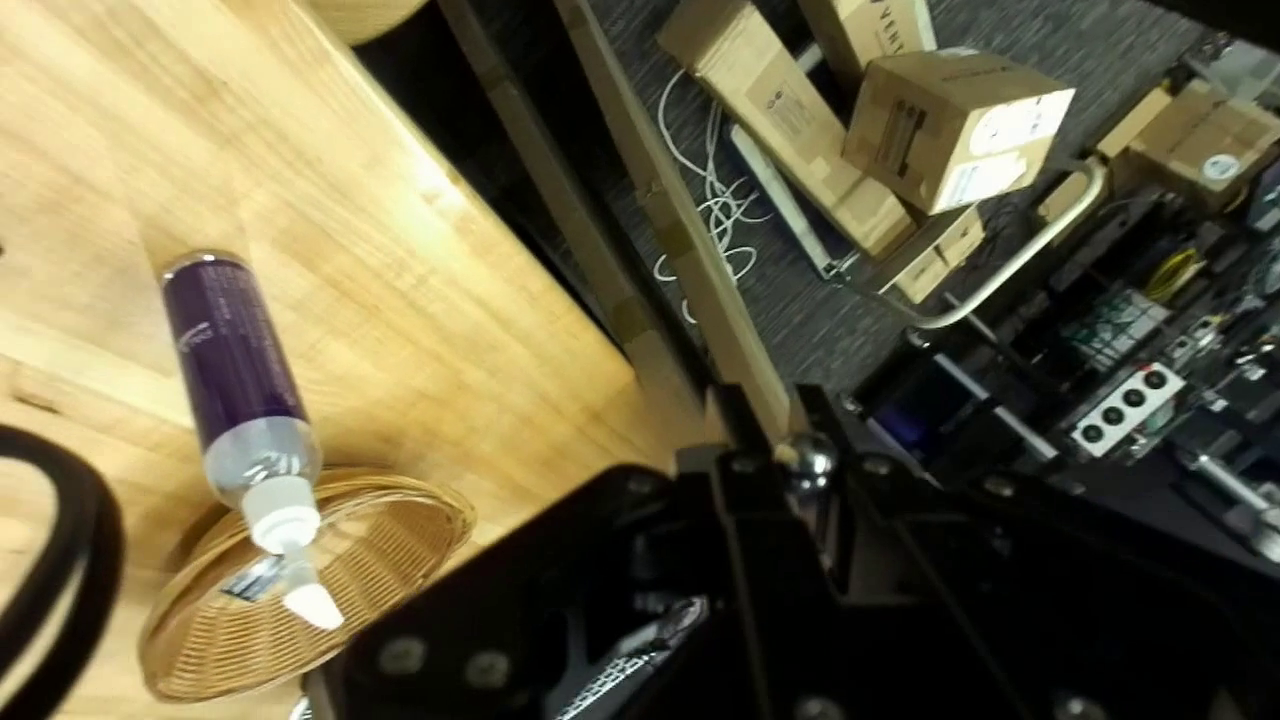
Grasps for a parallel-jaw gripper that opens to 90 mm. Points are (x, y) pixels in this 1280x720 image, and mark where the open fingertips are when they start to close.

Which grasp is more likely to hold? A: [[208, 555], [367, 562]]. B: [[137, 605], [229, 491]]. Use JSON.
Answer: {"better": "A", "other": "misses"}

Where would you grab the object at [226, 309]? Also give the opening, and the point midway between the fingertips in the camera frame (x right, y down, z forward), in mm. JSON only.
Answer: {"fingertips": [[241, 562], [334, 524]], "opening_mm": 37, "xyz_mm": [-148, 77, 310]}

